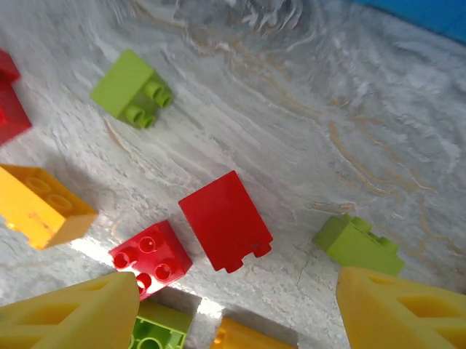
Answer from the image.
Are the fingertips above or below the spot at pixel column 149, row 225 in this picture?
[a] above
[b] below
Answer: [b] below
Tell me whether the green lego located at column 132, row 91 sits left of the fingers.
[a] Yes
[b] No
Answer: [a] Yes
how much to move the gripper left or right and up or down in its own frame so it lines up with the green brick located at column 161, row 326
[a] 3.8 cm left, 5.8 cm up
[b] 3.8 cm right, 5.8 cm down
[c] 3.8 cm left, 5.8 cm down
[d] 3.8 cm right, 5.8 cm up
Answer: [c] 3.8 cm left, 5.8 cm down
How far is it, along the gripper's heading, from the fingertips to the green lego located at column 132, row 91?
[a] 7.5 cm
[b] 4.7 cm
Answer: [a] 7.5 cm
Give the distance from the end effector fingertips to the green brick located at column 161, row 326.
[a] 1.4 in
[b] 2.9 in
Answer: [b] 2.9 in
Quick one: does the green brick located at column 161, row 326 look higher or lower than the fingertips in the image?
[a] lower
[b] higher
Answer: [a] lower
